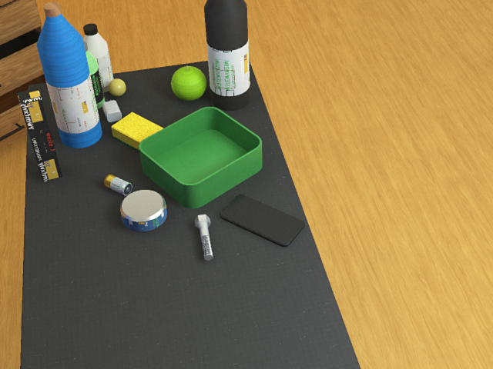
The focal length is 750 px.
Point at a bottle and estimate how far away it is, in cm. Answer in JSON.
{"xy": [68, 80], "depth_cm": 146.7}
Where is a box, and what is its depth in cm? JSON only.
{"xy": [39, 134], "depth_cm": 143.2}
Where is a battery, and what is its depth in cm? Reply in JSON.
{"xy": [118, 184], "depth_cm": 145.9}
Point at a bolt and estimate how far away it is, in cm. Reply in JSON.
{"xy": [203, 227], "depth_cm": 137.3}
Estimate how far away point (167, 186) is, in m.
1.455
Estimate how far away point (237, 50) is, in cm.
156.0
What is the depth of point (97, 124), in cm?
157.9
